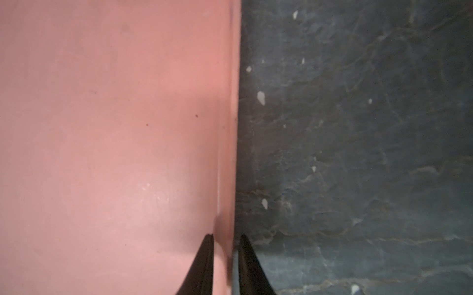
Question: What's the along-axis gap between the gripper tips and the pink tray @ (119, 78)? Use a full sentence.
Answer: The remaining forward travel before the fingers are even with the pink tray @ (119, 78) is 3.0 centimetres.

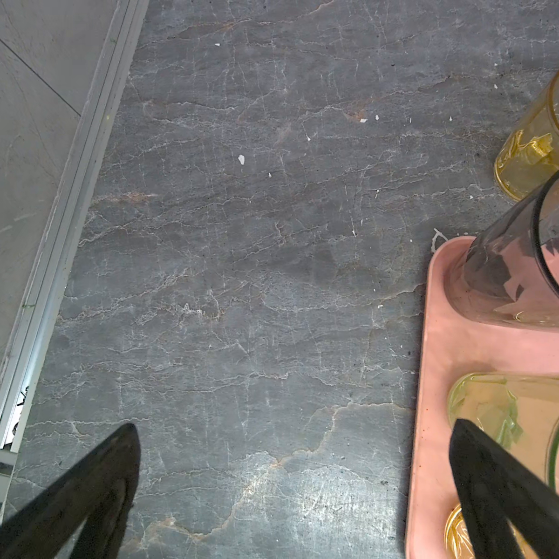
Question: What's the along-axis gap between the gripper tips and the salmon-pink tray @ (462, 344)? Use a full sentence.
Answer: The remaining forward travel before the fingers are even with the salmon-pink tray @ (462, 344) is 15.0 centimetres.

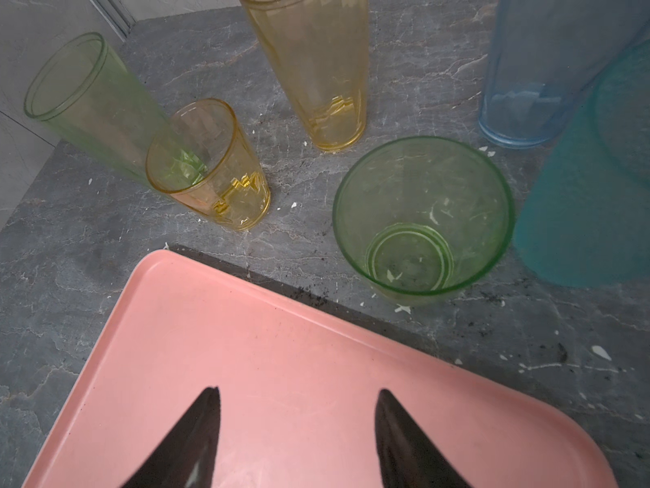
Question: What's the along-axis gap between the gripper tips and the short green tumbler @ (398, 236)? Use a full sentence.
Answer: The remaining forward travel before the fingers are even with the short green tumbler @ (398, 236) is 13.9 centimetres.

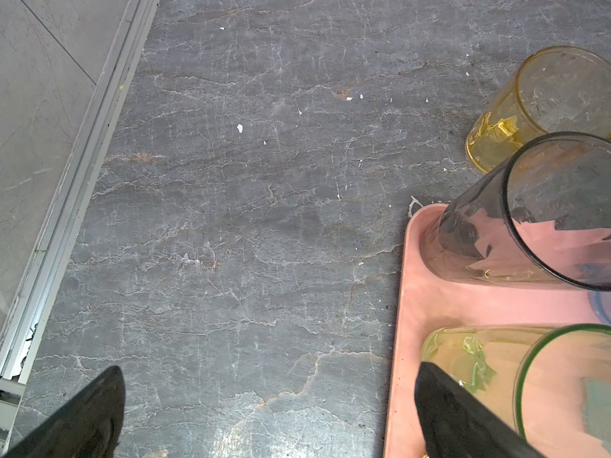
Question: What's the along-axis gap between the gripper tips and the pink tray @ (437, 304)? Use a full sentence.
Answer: The remaining forward travel before the fingers are even with the pink tray @ (437, 304) is 15.3 centimetres.

